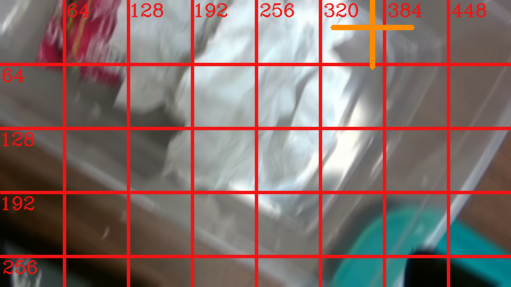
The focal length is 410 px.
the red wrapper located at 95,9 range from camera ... 24.9 cm
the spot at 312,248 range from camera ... 32.4 cm
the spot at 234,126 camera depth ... 26.8 cm
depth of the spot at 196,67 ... 25.6 cm
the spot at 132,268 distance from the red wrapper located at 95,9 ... 18.7 cm
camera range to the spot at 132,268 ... 30.3 cm
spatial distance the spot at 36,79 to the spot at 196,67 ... 11.5 cm
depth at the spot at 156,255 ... 30.5 cm
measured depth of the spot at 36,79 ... 26.9 cm
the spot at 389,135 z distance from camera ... 32.6 cm
